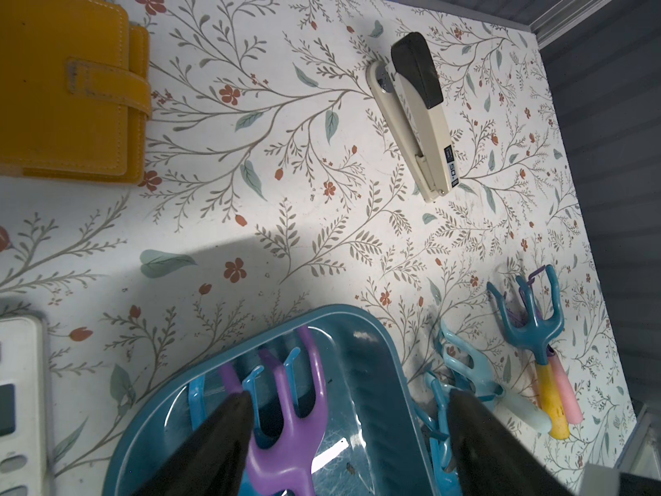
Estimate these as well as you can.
Sideways, where's the pink handle compared to the fingertips? (in millimetres) -> right 298
on the wrist cam picture how far up or down is the yellow wallet from where the fingers aim
(in millimetres) -> up 88
Along the approach direction, how far must the gripper still advance to reach the pink handle? (in millimetres) Leave out the unit. -> 175
